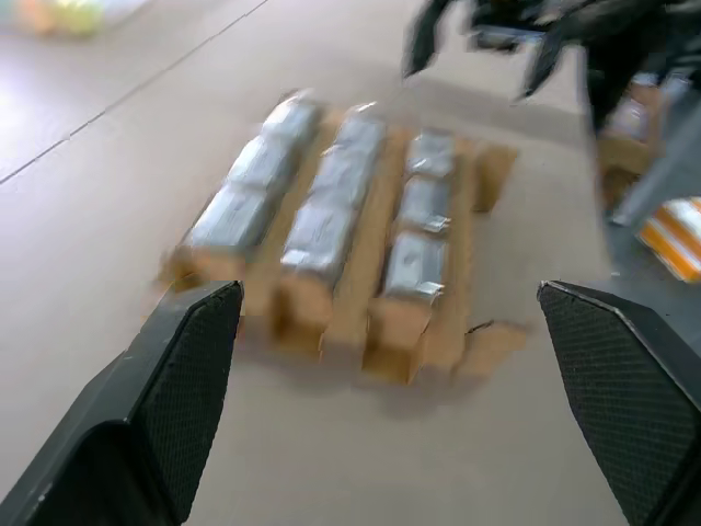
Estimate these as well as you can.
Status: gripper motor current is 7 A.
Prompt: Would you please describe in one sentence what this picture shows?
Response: Between two dark gripper fingers, rows of silvery wrapped blocks sit in brown cardboard on a pale surface, with another dark mechanical gripper partly visible at the top right.

Prompt: Please tell me the depth of pixel <269, 155> as seen from the camera.
Response: 0.236 m.

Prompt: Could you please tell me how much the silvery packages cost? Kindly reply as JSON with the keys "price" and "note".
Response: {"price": null, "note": "Sorry, the price can't be told from the photo."}

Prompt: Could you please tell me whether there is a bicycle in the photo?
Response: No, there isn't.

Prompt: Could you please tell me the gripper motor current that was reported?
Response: The reported gripper motor current is 7 A.

